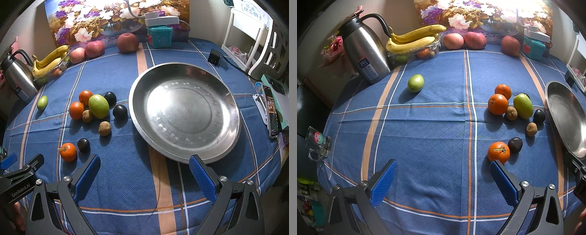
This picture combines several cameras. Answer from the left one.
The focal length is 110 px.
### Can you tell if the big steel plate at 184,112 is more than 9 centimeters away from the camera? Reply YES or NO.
YES

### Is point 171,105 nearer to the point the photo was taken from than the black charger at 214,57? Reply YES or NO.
YES

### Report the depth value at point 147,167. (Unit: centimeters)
17.3 centimeters or so.

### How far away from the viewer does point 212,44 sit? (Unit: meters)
0.382 meters, roughly.

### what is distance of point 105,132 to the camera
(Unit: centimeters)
The camera is 19.1 centimeters from point 105,132.

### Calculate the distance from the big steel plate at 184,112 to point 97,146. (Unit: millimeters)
Around 183 millimeters, point to point.

